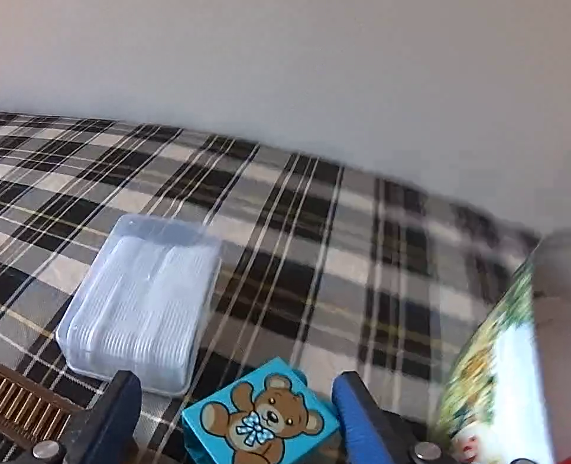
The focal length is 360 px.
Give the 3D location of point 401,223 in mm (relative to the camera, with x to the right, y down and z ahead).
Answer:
(79, -8, 240)

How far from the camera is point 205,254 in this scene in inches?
6.29

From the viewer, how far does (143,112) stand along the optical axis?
0.993ft

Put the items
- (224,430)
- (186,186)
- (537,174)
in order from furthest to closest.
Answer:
(537,174) > (186,186) > (224,430)

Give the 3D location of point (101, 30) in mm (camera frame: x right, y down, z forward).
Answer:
(-153, -188, 260)

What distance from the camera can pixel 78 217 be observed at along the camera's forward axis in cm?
19.2

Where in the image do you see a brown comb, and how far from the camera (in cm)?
(7, 399), 9.1 cm

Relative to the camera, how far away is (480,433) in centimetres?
9.3

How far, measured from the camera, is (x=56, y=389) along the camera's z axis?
11.1cm

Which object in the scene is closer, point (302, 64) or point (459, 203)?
point (302, 64)

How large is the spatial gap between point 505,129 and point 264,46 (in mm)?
196

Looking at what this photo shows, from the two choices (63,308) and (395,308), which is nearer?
(63,308)

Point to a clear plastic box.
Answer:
(143,302)

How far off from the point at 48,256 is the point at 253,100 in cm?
19.5

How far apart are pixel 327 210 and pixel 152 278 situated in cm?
12.8

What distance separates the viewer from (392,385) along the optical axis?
5.61 inches

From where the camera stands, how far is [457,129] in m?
0.26

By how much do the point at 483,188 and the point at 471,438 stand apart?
233 millimetres

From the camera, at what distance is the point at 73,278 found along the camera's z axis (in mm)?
156
